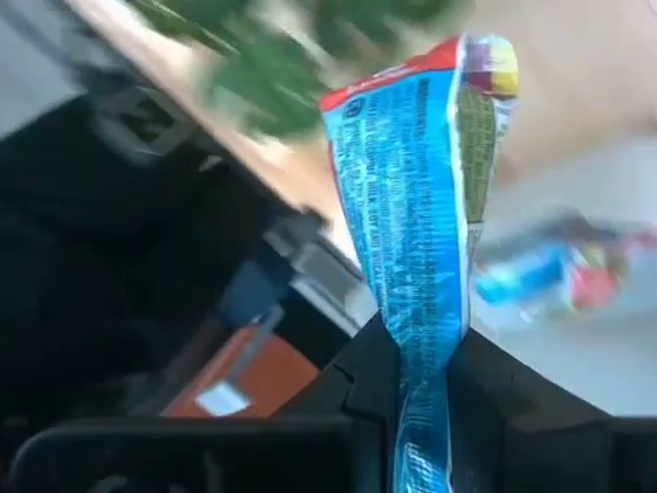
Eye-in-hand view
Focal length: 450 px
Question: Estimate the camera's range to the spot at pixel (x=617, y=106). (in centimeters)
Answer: It's 20.3 centimeters away.

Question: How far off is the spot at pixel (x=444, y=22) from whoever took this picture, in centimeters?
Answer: 21.2 centimeters or so.

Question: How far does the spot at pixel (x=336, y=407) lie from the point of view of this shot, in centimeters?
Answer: 6.1 centimeters from the camera.

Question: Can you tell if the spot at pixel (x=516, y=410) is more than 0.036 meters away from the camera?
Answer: Yes.

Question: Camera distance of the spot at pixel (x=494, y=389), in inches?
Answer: The spot at pixel (x=494, y=389) sits about 2.5 inches away.

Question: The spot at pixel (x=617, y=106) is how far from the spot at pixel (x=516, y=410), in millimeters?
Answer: Approximately 206 millimeters.

